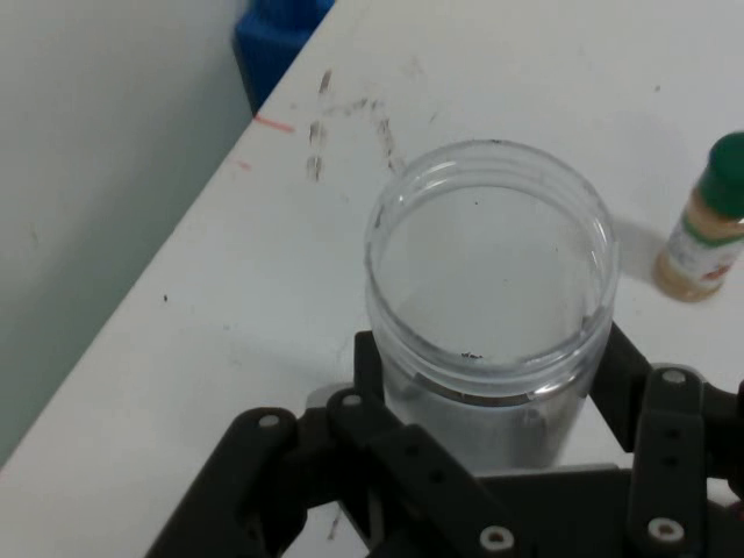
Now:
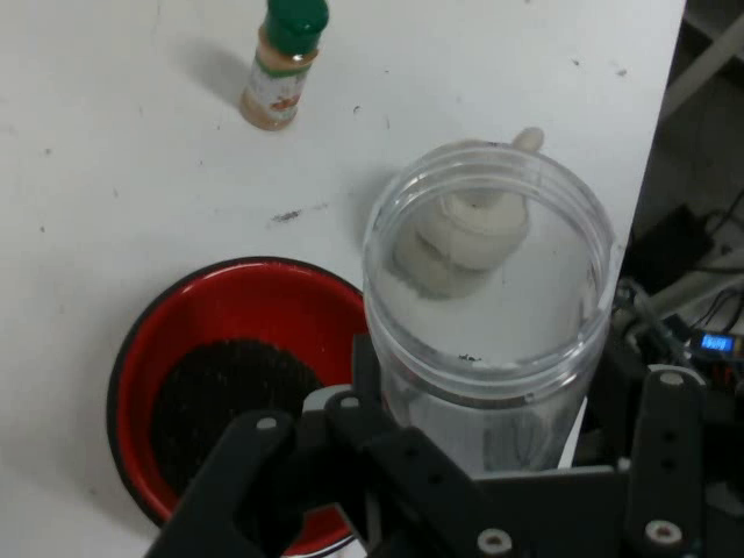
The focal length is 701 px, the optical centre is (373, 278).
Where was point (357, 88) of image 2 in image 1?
out of view
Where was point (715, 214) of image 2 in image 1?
out of view
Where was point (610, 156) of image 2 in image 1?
out of view
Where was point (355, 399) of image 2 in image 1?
on the gripper
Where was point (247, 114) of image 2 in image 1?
[664, 286]
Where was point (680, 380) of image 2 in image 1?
on the gripper
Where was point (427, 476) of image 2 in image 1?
on the gripper
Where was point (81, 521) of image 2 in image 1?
out of view
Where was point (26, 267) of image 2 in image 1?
hidden
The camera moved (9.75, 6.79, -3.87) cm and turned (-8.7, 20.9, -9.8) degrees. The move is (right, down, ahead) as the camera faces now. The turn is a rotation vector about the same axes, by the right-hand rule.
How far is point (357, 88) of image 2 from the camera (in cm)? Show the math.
Same point in image 1: out of view, so can't triangulate
Estimated depth ≈ 51.6 cm
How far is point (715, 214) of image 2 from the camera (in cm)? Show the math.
Same point in image 1: out of view, so can't triangulate
Estimated depth ≈ 137.9 cm
